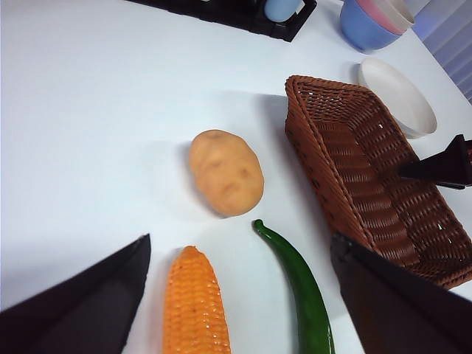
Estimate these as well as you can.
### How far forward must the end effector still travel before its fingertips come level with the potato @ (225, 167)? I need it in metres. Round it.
About 0.17 m.

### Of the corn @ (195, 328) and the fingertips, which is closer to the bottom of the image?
The corn @ (195, 328).

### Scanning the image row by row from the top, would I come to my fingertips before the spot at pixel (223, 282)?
Yes.

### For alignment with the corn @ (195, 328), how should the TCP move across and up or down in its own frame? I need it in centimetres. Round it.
Left by 3 cm / down by 11 cm.

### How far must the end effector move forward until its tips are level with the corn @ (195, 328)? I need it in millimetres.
About 64 mm.

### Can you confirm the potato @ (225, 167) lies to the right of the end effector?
No.

